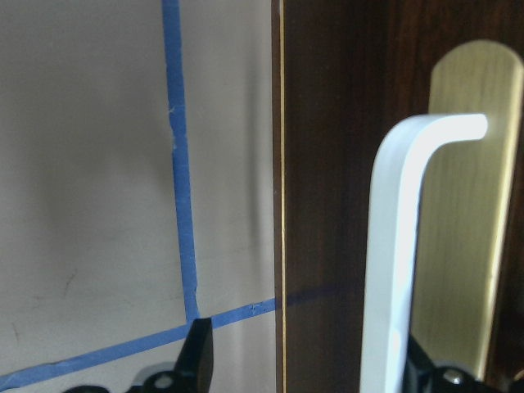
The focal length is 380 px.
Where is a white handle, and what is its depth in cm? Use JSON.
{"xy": [406, 149], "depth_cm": 11.0}
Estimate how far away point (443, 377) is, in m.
0.10
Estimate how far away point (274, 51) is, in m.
0.24
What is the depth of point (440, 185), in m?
0.13
